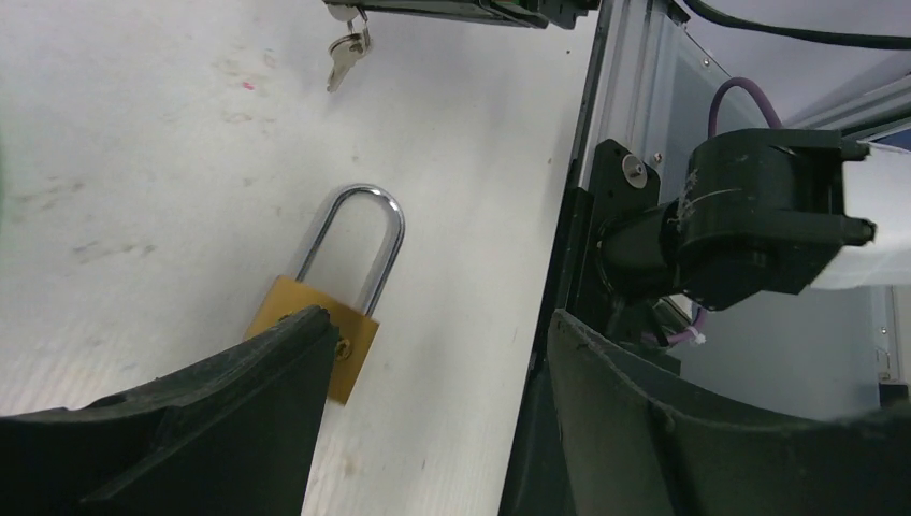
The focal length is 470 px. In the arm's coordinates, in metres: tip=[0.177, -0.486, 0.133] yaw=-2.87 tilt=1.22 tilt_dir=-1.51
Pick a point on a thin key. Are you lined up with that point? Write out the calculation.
Thin key: at (346, 51)
Where the gripper would land if lowered straight down: (346, 343)
Gap right in the picture ≈ -0.028 m
Gap up in the picture ≈ 0.117 m
Picture right, in the arm's axes = (cos(yaw), sin(yaw)) = (cos(-2.87), sin(-2.87)) = (-0.963, -0.268)
Picture up, in the arm's axes = (-sin(yaw), cos(yaw)) = (0.268, -0.963)
Move = gap right * picture right + gap up * picture up = -0.028 * (-0.963, -0.268) + 0.117 * (0.268, -0.963) = (0.058, -0.105) m
Target = tip + move = (0.177, -0.486) + (0.058, -0.105) = (0.235, -0.591) m
Length of the move = sqrt(0.058^2 + (-0.105)^2) = 0.120 m
Lined up (within 0.02 m)? 0.120 >= 0.02, so no
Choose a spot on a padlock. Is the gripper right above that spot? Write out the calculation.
Padlock: at (292, 295)
Where the gripper would land if lowered straight down: (346, 343)
Gap right in the picture ≈ -0.027 m
Gap up in the picture ≈ 0.021 m
Picture right, in the arm's axes = (cos(yaw), sin(yaw)) = (cos(-2.87), sin(-2.87)) = (-0.963, -0.268)
Picture up, in the arm's axes = (-sin(yaw), cos(yaw)) = (0.268, -0.963)
Move = gap right * picture right + gap up * picture up = -0.027 * (-0.963, -0.268) + 0.021 * (0.268, -0.963) = (0.032, -0.013) m
Target = tip + move = (0.177, -0.486) + (0.032, -0.013) = (0.209, -0.499) m
Length of the move = sqrt(0.032^2 + (-0.013)^2) = 0.035 m
Lined up (within 0.02 m)? 0.035 >= 0.02, so no
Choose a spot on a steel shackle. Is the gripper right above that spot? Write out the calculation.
Steel shackle: at (356, 188)
Where the gripper would land if lowered straight down: (346, 343)
Gap right in the picture ≈ 0.003 m
Gap up in the picture ≈ 0.088 m
Picture right, in the arm's axes = (cos(yaw), sin(yaw)) = (cos(-2.87), sin(-2.87)) = (-0.963, -0.268)
Picture up, in the arm's axes = (-sin(yaw), cos(yaw)) = (0.268, -0.963)
Move = gap right * picture right + gap up * picture up = 0.003 * (-0.963, -0.268) + 0.088 * (0.268, -0.963) = (0.021, -0.086) m
Target = tip + move = (0.177, -0.486) + (0.021, -0.086) = (0.198, -0.572) m
Length of the move = sqrt(0.021^2 + (-0.086)^2) = 0.089 m
Lined up (within 0.02 m)? 0.089 >= 0.02, so no
